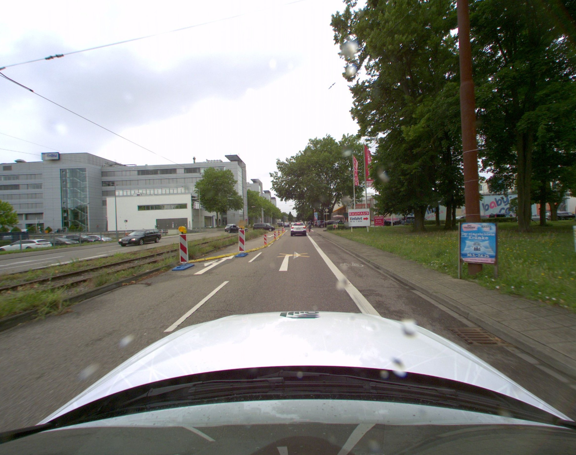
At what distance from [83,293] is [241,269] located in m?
4.00

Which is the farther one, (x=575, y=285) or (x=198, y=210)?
(x=198, y=210)

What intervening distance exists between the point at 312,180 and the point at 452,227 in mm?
26679

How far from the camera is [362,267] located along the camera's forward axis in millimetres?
7795

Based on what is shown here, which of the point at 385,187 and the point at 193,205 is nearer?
the point at 385,187

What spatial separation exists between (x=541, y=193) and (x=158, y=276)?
32.6m

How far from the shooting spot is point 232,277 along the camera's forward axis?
6.95 m

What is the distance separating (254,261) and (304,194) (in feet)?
151

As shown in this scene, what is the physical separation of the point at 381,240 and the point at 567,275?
29.5ft

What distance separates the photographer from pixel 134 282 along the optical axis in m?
7.10

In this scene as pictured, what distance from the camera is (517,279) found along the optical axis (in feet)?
14.2

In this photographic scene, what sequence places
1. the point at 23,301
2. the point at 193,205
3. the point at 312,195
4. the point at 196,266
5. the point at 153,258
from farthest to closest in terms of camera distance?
the point at 193,205, the point at 312,195, the point at 153,258, the point at 196,266, the point at 23,301

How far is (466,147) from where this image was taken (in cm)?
514

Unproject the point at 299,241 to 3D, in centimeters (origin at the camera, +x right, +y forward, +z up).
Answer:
(100, 1953, -107)

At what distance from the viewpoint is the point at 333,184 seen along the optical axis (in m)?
57.5

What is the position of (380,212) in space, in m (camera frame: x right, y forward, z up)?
(9.00, 22.78, 1.44)

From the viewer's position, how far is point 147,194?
72625 mm

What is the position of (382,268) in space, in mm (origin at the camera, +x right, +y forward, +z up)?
(2956, 7364, -1247)

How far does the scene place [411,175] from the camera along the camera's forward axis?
19.0 metres

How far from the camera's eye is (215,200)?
69240 mm

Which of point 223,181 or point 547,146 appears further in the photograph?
point 223,181

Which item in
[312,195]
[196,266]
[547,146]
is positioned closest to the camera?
[196,266]

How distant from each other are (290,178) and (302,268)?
45.7m
